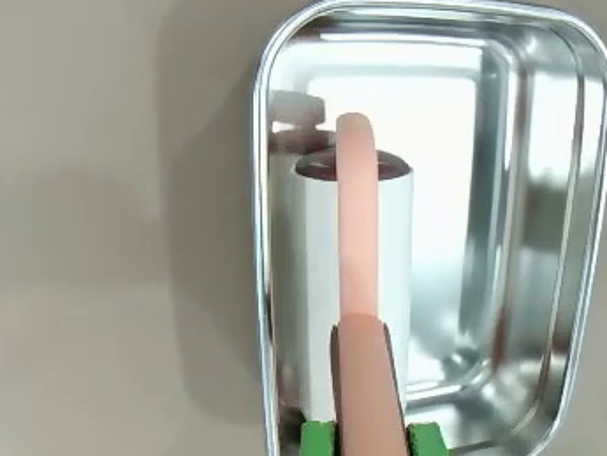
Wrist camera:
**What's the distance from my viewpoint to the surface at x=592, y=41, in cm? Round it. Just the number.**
19

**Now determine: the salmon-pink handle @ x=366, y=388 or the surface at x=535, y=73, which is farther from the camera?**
surface at x=535, y=73

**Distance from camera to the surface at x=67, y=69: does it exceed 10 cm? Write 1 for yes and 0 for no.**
1

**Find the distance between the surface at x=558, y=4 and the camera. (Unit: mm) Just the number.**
249

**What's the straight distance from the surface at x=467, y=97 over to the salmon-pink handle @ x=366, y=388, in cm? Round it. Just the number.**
15

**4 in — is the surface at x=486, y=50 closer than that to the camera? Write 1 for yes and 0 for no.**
0

